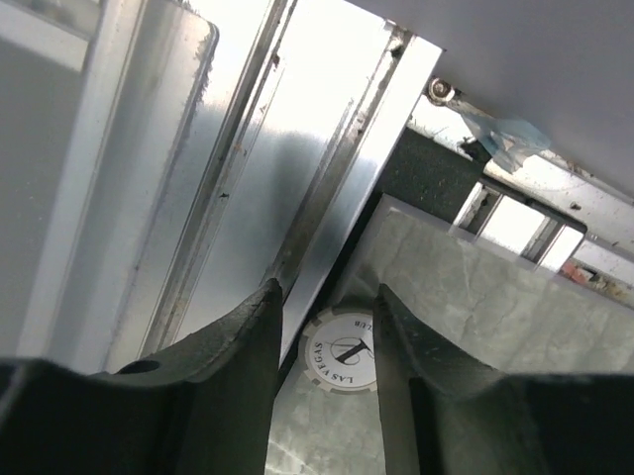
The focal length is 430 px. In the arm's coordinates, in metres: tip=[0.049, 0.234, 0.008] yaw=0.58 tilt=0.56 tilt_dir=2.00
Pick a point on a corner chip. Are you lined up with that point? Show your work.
Corner chip: pixel (345, 348)
Going straight down, the gripper lands at: (329, 285)
Error right in the picture ~ 0.006 m
Error up in the picture ~ -0.025 m
Picture right, in the arm's axes = (cos(yaw), sin(yaw)) = (cos(0.58), sin(0.58)) = (0.836, 0.548)
Picture up, in the arm's axes = (-sin(yaw), cos(yaw)) = (-0.548, 0.836)
Move = error right * picture right + error up * picture up = 0.006 * (0.836, 0.548) + (-0.025) * (-0.548, 0.836) = (0.019, -0.018) m
New position = tip + move = (0.049, 0.234) + (0.019, -0.018) = (0.068, 0.216) m
Distance to move = sqrt(0.019**2 + (-0.018)**2) = 0.026 m
Lined up (within 0.02 m)? 0.026 >= 0.02, so no
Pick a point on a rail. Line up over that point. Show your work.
Rail: pixel (226, 178)
Going straight down, the gripper lands at: (329, 285)
Error right in the picture ~ -0.031 m
Error up in the picture ~ 0.040 m
Picture right, in the arm's axes = (cos(yaw), sin(yaw)) = (cos(0.58), sin(0.58)) = (0.836, 0.548)
Picture up, in the arm's axes = (-sin(yaw), cos(yaw)) = (-0.548, 0.836)
Move = error right * picture right + error up * picture up = -0.031 * (0.836, 0.548) + 0.040 * (-0.548, 0.836) = (-0.048, 0.016) m
New position = tip + move = (0.049, 0.234) + (-0.048, 0.016) = (0.001, 0.250) m
Distance to move = sqrt((-0.048)**2 + 0.016**2) = 0.051 m
Lined up before moving (within 0.02 m)? 0.051 >= 0.02, so no
